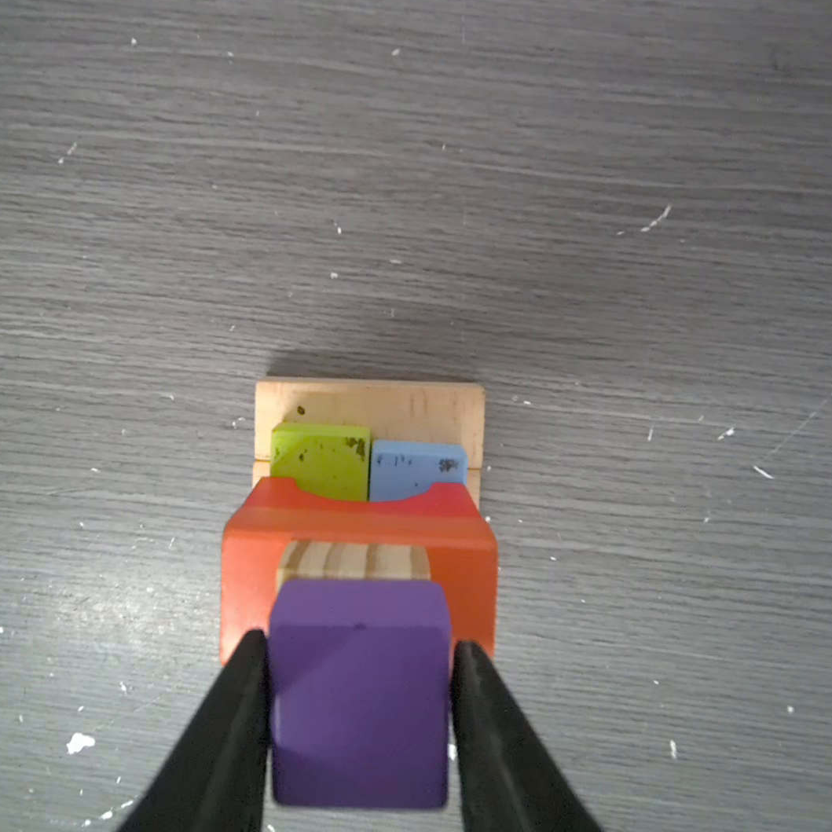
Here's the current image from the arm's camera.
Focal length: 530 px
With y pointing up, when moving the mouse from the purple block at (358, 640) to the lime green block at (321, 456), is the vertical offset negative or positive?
positive
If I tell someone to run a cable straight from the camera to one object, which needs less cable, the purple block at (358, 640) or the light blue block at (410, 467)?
the purple block
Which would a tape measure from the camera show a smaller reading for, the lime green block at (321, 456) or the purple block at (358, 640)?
the purple block
